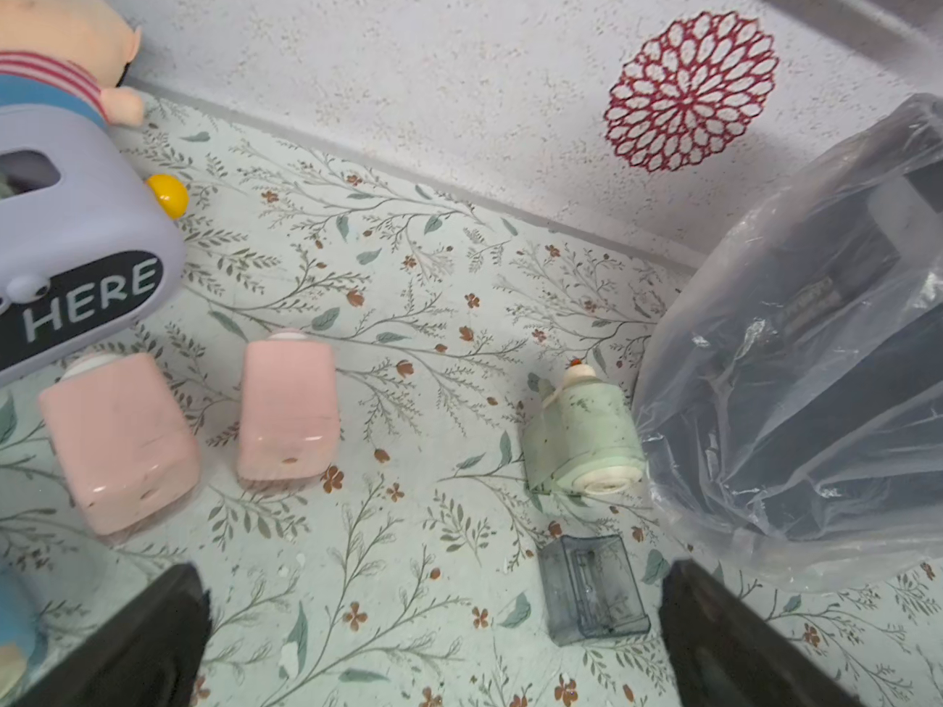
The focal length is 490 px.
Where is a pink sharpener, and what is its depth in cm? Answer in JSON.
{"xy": [119, 431], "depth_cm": 23.0}
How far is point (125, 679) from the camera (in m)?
0.071
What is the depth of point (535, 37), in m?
0.468
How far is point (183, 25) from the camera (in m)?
0.463
